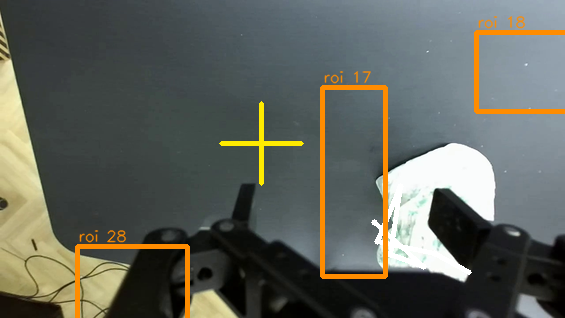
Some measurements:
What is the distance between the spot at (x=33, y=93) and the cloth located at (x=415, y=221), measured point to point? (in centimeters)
59 cm
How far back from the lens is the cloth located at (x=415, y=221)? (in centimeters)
40 cm
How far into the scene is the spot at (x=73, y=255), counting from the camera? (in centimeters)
183 cm
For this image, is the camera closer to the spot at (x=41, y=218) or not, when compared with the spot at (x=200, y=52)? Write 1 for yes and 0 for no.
0
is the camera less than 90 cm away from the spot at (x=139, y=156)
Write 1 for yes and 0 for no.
1
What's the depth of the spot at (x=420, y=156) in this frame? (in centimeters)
47 cm
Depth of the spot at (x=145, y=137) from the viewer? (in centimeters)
52 cm
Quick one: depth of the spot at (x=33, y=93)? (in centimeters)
51 cm
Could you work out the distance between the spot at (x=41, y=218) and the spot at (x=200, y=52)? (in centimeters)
179 cm
